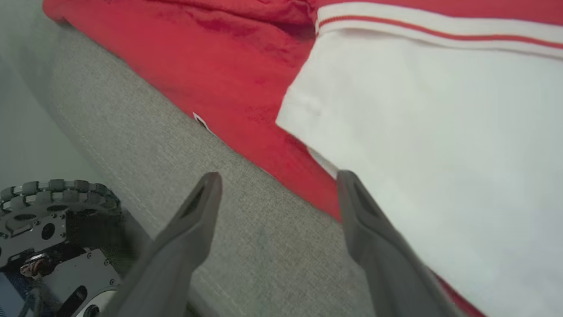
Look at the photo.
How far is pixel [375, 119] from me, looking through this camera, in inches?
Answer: approx. 5.9 inches
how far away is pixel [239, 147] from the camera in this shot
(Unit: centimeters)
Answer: approx. 17.5 centimeters
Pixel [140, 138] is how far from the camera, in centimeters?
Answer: approx. 19.8 centimeters
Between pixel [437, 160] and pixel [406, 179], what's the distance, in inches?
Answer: approx. 0.6 inches
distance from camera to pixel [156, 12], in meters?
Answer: approx. 0.218 meters
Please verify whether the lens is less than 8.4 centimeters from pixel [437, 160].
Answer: no
